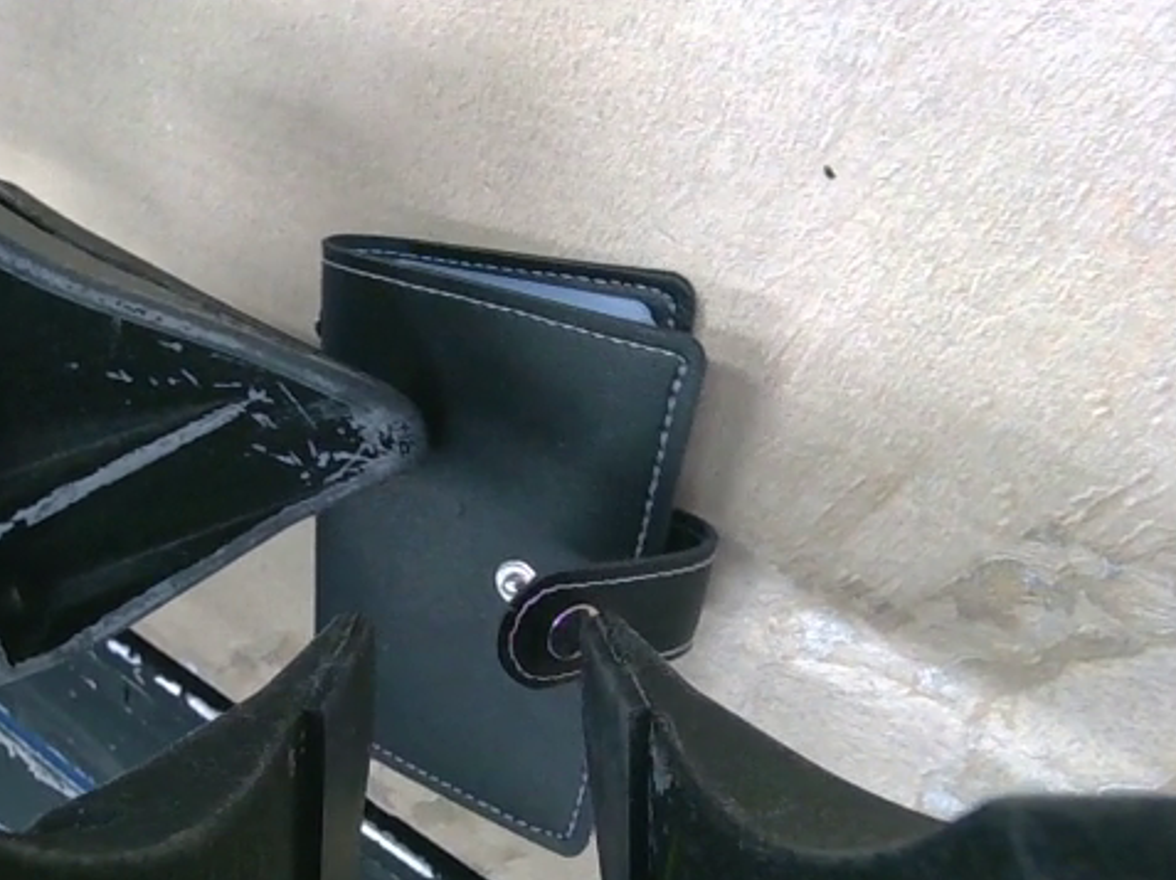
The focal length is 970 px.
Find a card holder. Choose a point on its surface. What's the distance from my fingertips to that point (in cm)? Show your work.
Where the fingertips would meet: at (477, 631), depth ≈ 15.0 cm
Card holder: at (553, 373), depth ≈ 16.3 cm
Forward = object depth − fingertip depth = 16.3 − 15.0 = 1.3 cm
Right of the fingertips ≈ 1.3 cm
Down from the fingertips ≈ -4.2 cm
Straight-line distance = √(forward² + right² + down²) = √(1.3² + 1.3² + (-4.2)²) = 4.6 cm
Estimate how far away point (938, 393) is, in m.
0.150
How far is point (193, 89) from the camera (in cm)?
20.4
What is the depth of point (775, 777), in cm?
8.4
